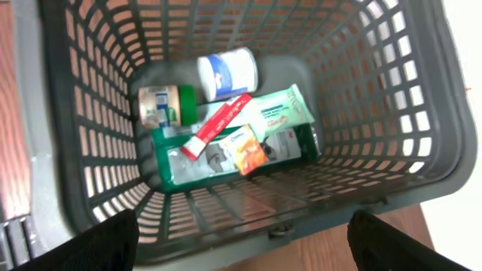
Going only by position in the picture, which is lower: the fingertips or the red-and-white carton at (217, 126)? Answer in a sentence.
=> The fingertips are lower in the picture.
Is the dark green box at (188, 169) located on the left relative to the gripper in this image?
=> Yes
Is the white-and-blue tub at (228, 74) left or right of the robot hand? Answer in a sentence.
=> Relative to the gripper, the white-and-blue tub is on the left.
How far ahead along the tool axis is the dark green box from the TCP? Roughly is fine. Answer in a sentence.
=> Measured along the approach axis, the fingertips are short of the dark green box by 0.28 m.
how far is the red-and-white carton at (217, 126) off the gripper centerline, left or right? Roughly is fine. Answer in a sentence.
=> The left/right gap between the gripper fingers and the red-and-white carton measures 0.04 m to the left.
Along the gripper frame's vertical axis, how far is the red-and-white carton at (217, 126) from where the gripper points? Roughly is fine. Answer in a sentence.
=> The up/down offset of the red-and-white carton at (217, 126) from the tool axis, in the tool frame, is 0.10 m down.
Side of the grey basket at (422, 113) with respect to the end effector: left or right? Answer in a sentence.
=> The side of the gripper that the grey basket is on is the right.
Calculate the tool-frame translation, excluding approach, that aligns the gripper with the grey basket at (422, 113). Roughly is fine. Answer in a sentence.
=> To center the grey basket at (422, 113) on the tool axis, the gripper moves 0.24 m to the right and 0.04 m down.
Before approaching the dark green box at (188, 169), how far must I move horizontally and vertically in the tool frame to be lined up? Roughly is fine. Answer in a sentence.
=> The alignment correction needed for the dark green box at (188, 169) in the gripper frame is 0.09 m to the left and 0.16 m down.
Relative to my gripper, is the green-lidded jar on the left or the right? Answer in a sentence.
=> With respect to the fingers, the green-lidded jar is located on the left.
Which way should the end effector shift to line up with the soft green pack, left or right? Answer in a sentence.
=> To reach the soft green pack, the hand has to go right.
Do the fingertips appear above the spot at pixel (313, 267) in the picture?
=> Yes.
